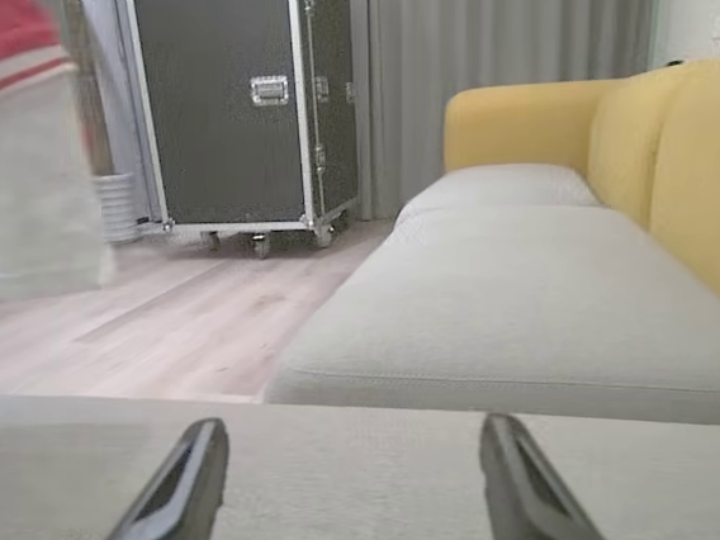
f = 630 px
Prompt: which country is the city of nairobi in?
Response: kenya

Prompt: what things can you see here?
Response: a sofa, a big case on wheels, curtains, a planter, gripper fingers

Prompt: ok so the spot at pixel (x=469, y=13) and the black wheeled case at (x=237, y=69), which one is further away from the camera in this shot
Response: It's the spot at pixel (x=469, y=13).

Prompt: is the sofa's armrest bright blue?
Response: no, the armrest is yellow.

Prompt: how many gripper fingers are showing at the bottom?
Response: two

